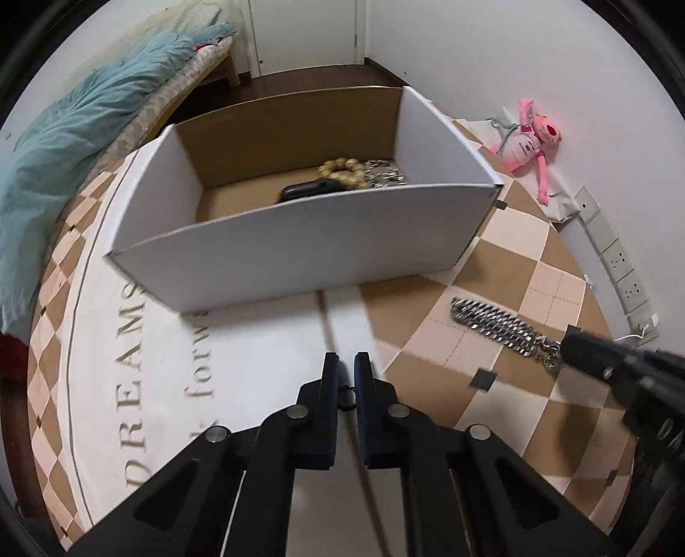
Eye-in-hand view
Input: camera to the spot at pixel (x=282, y=114) distance pls
Reply in plain English.
Output: It's roughly 15.4 centimeters from the lens.
Input: Measured from the camera, is the spot at pixel (x=326, y=450) farther than the spot at pixel (x=461, y=252)? Answer yes or no.
Output: no
Input: For this image, determine the depth of the spot at pixel (x=289, y=265). Reply in plain English.
Output: Maybe 12.1 centimeters.
Input: How far off is the spot at pixel (x=146, y=271) from whoever took this picture? Reply in plain English.
Output: 9.7 centimeters from the camera.
Input: What's the straight distance from the spot at pixel (x=146, y=271) over to the spot at pixel (x=282, y=114)? Reply in plain English.
Output: The distance is about 13.9 centimeters.
Input: Range to the spot at pixel (x=250, y=386)? Reply in plain English.
Output: The spot at pixel (x=250, y=386) sits about 12.6 centimeters away.
Input: depth from camera for the spot at pixel (x=229, y=284)
Reply in plain English.
Output: Its depth is about 12.4 centimeters.
Input: Straight-line distance, the spot at pixel (x=229, y=284) to the spot at pixel (x=250, y=386)? Reply in plain English.
Output: 5.4 centimeters
